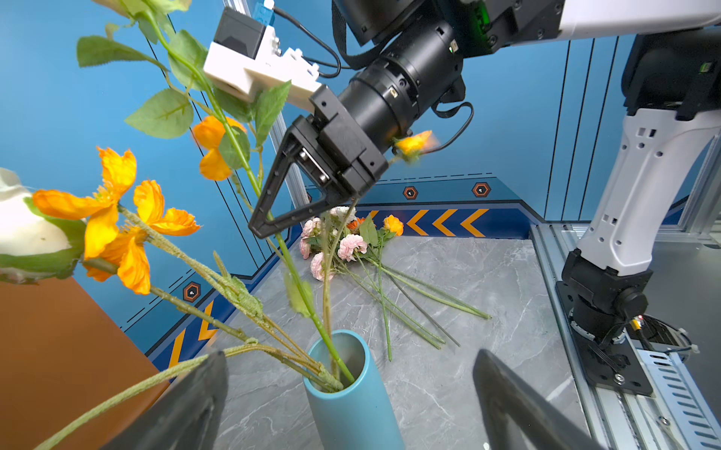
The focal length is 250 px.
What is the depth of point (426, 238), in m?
0.755
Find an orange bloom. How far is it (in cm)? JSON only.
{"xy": [124, 252], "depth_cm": 15.9}
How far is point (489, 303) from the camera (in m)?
0.524
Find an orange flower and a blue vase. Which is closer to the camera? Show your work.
Orange flower: pixel (61, 205), depth ≈ 13.6 cm
Blue vase: pixel (356, 424), depth ≈ 24.2 cm
Depths: 13.6 < 24.2
Closer: orange flower
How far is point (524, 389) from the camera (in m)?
0.072
